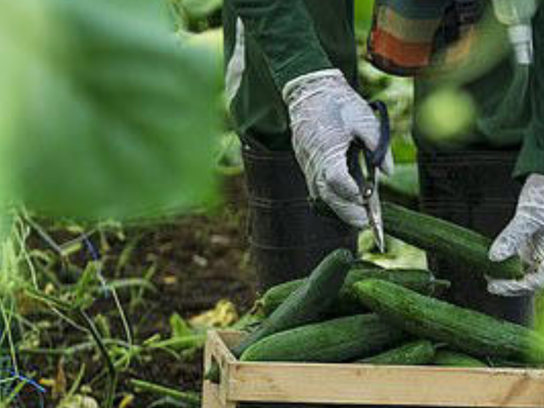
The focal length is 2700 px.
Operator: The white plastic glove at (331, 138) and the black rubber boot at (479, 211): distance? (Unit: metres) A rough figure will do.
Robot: 0.50 metres
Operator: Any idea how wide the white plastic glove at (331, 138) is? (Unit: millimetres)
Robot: 108 millimetres
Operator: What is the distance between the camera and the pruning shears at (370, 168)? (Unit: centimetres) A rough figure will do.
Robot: 332 centimetres
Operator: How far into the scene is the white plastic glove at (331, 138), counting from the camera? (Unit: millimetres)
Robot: 3281 millimetres
